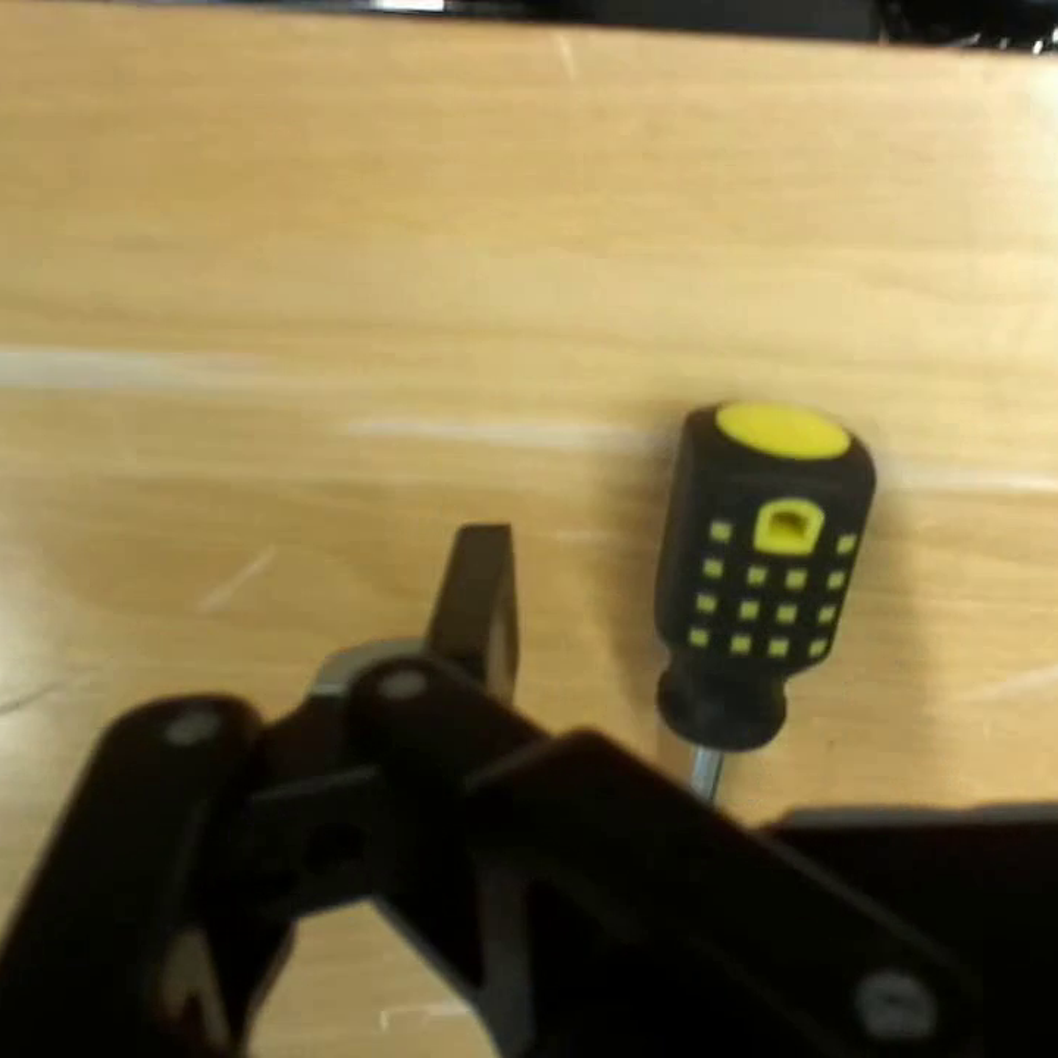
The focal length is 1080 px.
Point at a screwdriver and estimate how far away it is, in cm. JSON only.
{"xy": [775, 472], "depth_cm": 17.6}
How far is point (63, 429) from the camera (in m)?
0.197
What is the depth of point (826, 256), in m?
0.187
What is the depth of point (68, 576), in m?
0.209
